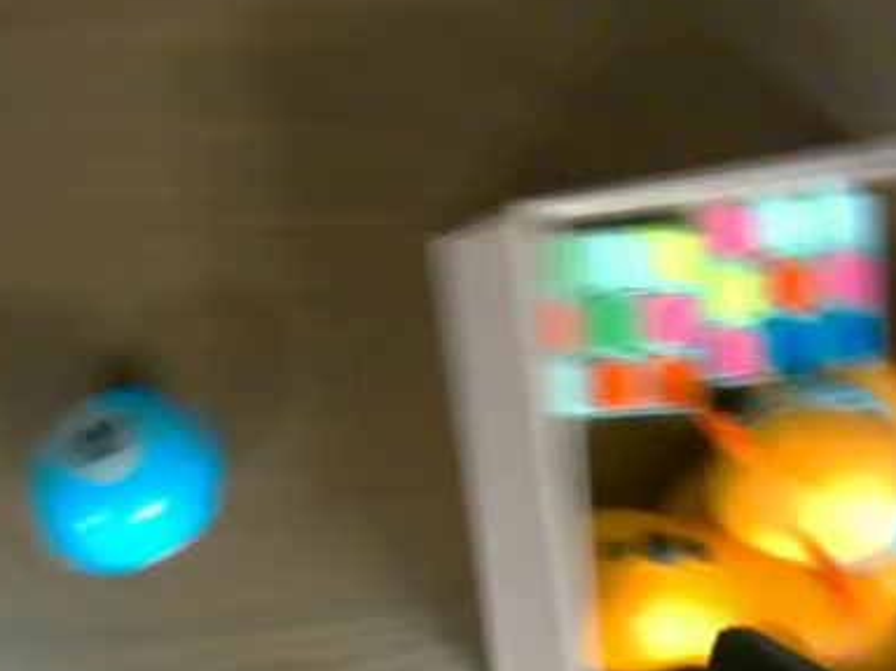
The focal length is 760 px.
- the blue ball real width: 6.1 cm
